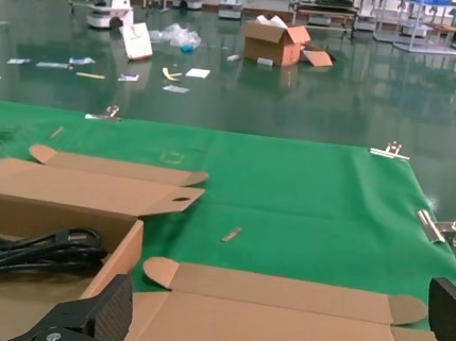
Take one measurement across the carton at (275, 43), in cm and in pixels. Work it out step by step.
Real span: about 62.7 cm
Endpoints: (244, 41), (299, 46)
Span in pixels = sqrt((299 - 244)^2 + (46 - 41)^2) = 55 px
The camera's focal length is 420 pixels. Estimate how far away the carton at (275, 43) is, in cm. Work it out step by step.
Depth = focal length * real span / span in pixels = 420 * 62.7 / 55 = 478.8 cm
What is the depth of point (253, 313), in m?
0.427
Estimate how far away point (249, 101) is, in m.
3.528
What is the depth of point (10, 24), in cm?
528.7
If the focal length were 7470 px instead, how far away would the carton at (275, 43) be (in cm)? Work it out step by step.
Depth = focal length * real span / span in pixels = 7470 * 62.7 / 55 = 8515.8 cm
